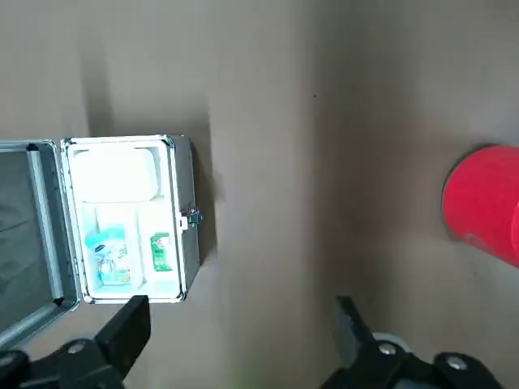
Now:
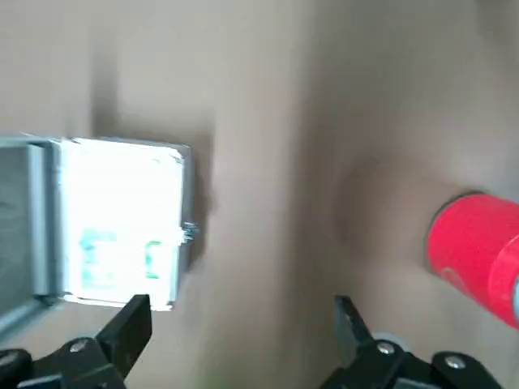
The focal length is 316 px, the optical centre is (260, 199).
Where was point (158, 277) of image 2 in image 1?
[170, 269]
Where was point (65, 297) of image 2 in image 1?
[81, 299]
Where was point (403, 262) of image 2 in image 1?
[423, 229]
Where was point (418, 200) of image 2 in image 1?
[430, 162]
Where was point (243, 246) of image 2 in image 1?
[254, 232]
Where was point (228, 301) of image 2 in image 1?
[245, 289]
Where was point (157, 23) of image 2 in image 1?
[139, 18]
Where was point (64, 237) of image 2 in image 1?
[73, 239]
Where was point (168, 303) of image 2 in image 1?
[179, 295]
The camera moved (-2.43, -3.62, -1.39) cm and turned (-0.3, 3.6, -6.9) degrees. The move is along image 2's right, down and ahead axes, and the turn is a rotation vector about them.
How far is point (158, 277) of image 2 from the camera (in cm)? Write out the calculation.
In image 1: (170, 269)
Lens distortion: small
Corrected for the turn = (170, 269) rotated by (0.3, -3.6, 6.9) degrees = (140, 256)
Disparity in y = 256 - 277 = -21 px
Pixels from centre = 256 - 199 = 57 px
Depth = (focal length * move down - pixels from centre * move ahead) / disparity = (316 * (-3.62) - 57 * (-1.39)) / (-21) = (-1143.92 - (-79.23)) / (-21) = -1064.69 / (-21) = 50.7 cm
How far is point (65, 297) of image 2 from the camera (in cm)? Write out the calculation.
In image 1: (81, 299)
Lens distortion: small
Corrected for the turn = (81, 299) rotated by (0.3, -3.6, 6.9) degrees = (43, 277)
Disparity in x = 43 - 65 = -22 px
Pixels from centre = 43 - 260 = -217 px
Depth = (focal length * move right - pixels from centre * move ahead) / disparity = (316 * (-2.43) - (-217) * (-1.39)) / (-22) = (-767.88 - 301.63) / (-22) = -1069.51 / (-22) = 48.6 cm
